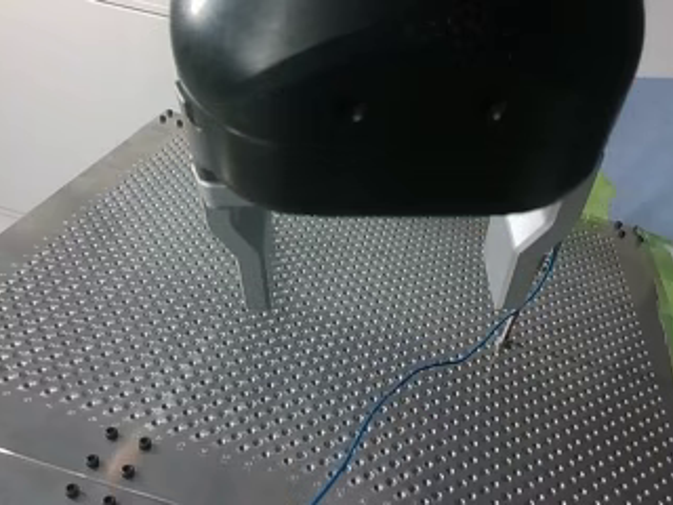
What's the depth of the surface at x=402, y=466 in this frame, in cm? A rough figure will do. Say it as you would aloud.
Fifty-six centimetres

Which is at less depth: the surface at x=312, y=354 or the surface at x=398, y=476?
The surface at x=398, y=476

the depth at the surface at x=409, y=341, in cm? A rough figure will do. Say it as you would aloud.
Seventy centimetres

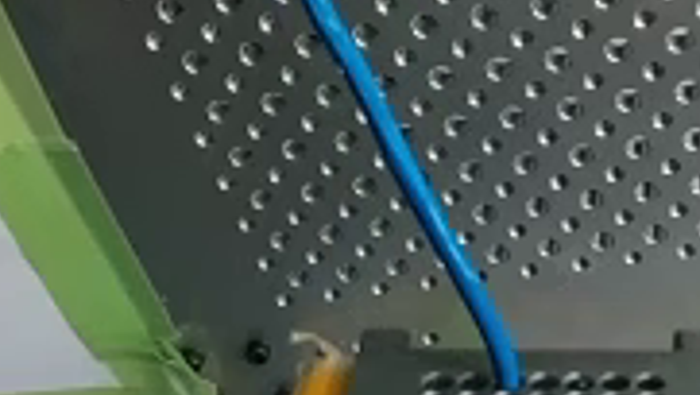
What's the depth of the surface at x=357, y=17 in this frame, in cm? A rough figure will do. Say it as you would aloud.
Thirty-eight centimetres

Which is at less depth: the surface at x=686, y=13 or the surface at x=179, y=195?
The surface at x=686, y=13

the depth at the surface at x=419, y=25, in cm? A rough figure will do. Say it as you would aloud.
Thirty-eight centimetres

